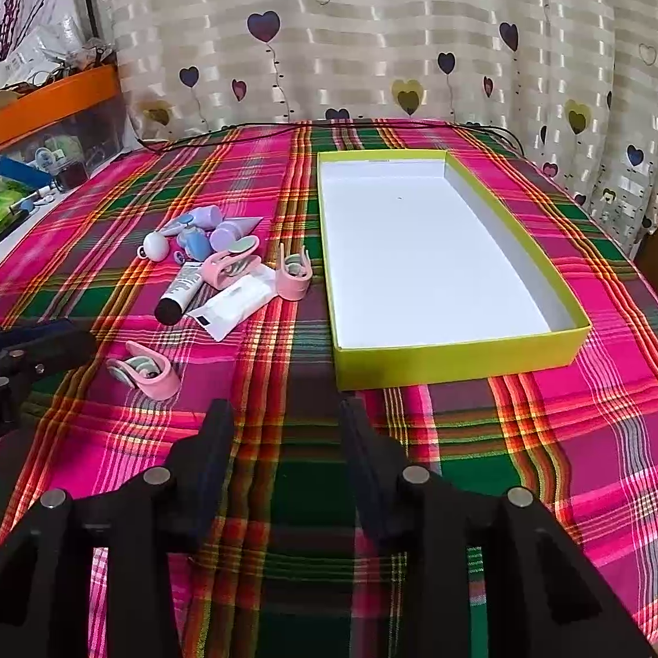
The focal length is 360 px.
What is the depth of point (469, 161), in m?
0.406
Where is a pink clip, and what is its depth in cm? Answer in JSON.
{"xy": [295, 271], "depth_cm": 24.3}
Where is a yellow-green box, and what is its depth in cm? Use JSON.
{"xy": [440, 289], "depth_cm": 22.9}
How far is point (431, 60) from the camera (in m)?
0.510
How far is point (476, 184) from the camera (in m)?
0.285
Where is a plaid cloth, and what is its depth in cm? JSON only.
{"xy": [321, 582], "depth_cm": 11.4}
